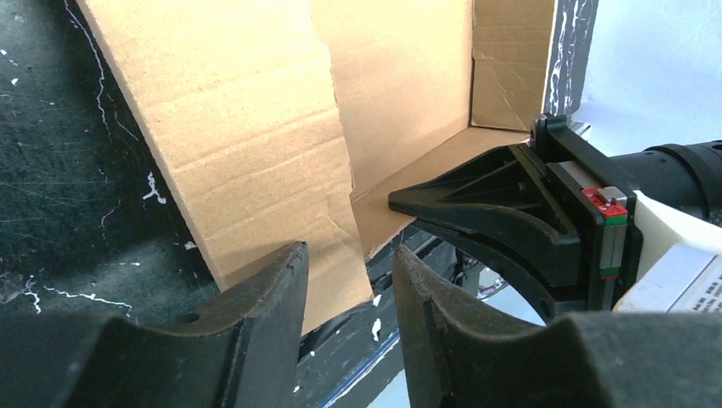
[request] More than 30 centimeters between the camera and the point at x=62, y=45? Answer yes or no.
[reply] No.
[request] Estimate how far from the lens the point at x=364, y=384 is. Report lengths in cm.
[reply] 34.6 centimeters.
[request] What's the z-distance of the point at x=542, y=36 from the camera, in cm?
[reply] 26.9 centimeters.
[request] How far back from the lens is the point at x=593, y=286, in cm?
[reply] 14.1 centimeters.
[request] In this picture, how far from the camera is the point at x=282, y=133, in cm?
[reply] 13.4 centimeters.
